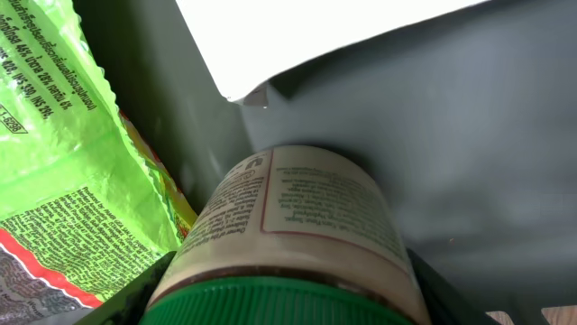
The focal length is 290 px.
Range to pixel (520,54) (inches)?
The depth is 3.3 inches.
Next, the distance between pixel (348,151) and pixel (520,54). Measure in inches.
That's roughly 2.2 inches.
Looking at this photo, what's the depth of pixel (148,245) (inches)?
It's roughly 4.2 inches from the lens.
